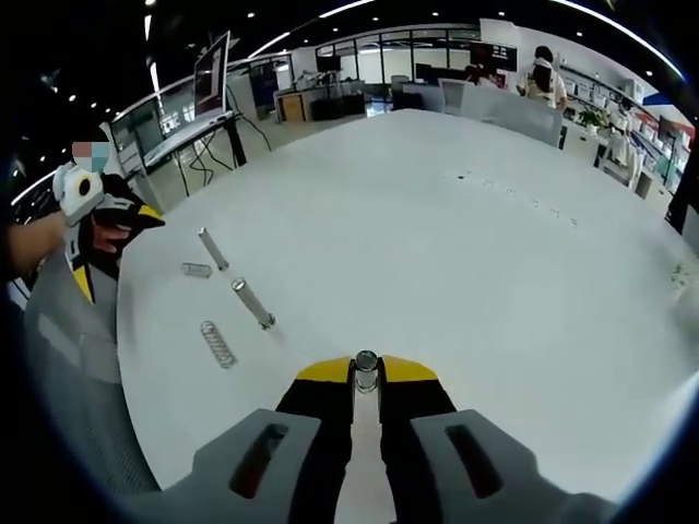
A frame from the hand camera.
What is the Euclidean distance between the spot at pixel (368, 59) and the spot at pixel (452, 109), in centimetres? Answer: approx. 384.3 centimetres
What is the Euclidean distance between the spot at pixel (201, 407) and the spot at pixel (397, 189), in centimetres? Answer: approx. 36.3 centimetres
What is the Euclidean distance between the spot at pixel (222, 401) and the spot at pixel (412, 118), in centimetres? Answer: approx. 92.5 centimetres
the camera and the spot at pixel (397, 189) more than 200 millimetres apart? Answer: yes
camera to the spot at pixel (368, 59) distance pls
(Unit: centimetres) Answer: approx. 396.7 centimetres
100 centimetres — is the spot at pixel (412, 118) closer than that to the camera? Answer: yes
